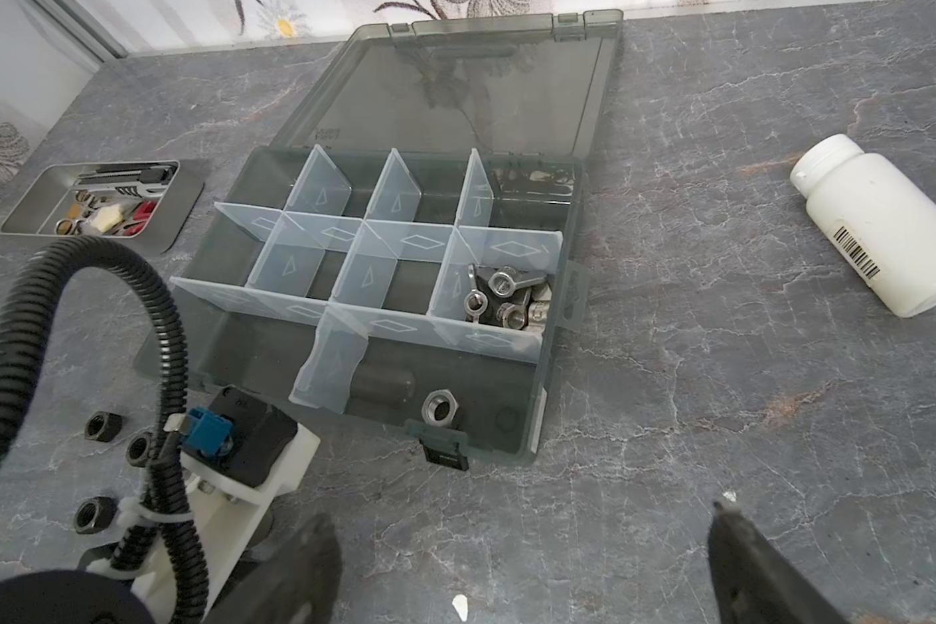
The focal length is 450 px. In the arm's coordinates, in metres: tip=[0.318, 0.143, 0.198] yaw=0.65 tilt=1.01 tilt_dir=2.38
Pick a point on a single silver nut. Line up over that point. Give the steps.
Single silver nut: pixel (439, 407)
Spot straight below the gripper: (593, 560)
Offset right in the image: about -0.096 m
Offset up in the image: about 0.082 m
Image right, in the arm's axes = (cos(yaw), sin(yaw)) = (cos(0.65), sin(0.65)) = (0.796, 0.605)
Image up, in the arm's axes = (-sin(yaw), cos(yaw)) = (-0.605, 0.796)
Move = offset right * image right + offset up * image up = -0.096 * (0.796, 0.605) + 0.082 * (-0.605, 0.796) = (-0.126, 0.007) m
Goal = tip + move = (0.318, 0.143) + (-0.126, 0.007) = (0.192, 0.150) m
Length of the move = sqrt((-0.126)^2 + 0.007^2) = 0.126 m
Lined up before moving (within 0.02 m)? 0.126 >= 0.02, so no
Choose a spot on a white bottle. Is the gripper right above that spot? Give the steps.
White bottle: pixel (889, 225)
Spot straight below the gripper: (593, 560)
Offset right in the image: about 0.180 m
Offset up in the image: about 0.154 m
Image right, in the arm's axes = (cos(yaw), sin(yaw)) = (cos(0.65), sin(0.65)) = (0.796, 0.605)
Image up, in the arm's axes = (-sin(yaw), cos(yaw)) = (-0.605, 0.796)
Move = offset right * image right + offset up * image up = 0.180 * (0.796, 0.605) + 0.154 * (-0.605, 0.796) = (0.050, 0.231) m
Goal = tip + move = (0.318, 0.143) + (0.050, 0.231) = (0.368, 0.374) m
Length of the move = sqrt(0.050^2 + 0.231^2) = 0.236 m
Lined up (within 0.02 m)? 0.236 >= 0.02, so no
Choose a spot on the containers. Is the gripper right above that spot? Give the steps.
Containers: pixel (506, 301)
Spot straight below the gripper: (593, 560)
Offset right in the image: about -0.049 m
Offset up in the image: about 0.149 m
Image right, in the arm's axes = (cos(yaw), sin(yaw)) = (cos(0.65), sin(0.65)) = (0.796, 0.605)
Image up, in the arm's axes = (-sin(yaw), cos(yaw)) = (-0.605, 0.796)
Move = offset right * image right + offset up * image up = -0.049 * (0.796, 0.605) + 0.149 * (-0.605, 0.796) = (-0.129, 0.089) m
Goal = tip + move = (0.318, 0.143) + (-0.129, 0.089) = (0.189, 0.232) m
Length of the move = sqrt((-0.129)^2 + 0.089^2) = 0.157 m
Lined up (within 0.02 m)? 0.157 >= 0.02, so no
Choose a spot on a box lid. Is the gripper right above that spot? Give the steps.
Box lid: pixel (467, 81)
Spot straight below the gripper: (593, 560)
Offset right in the image: about -0.094 m
Offset up in the image: about 0.385 m
Image right, in the arm's axes = (cos(yaw), sin(yaw)) = (cos(0.65), sin(0.65)) = (0.796, 0.605)
Image up, in the arm's axes = (-sin(yaw), cos(yaw)) = (-0.605, 0.796)
Move = offset right * image right + offset up * image up = -0.094 * (0.796, 0.605) + 0.385 * (-0.605, 0.796) = (-0.308, 0.250) m
Goal = tip + move = (0.318, 0.143) + (-0.308, 0.250) = (0.010, 0.393) m
Length of the move = sqrt((-0.308)^2 + 0.250^2) = 0.397 m
Lined up (within 0.02 m)? 0.397 >= 0.02, so no
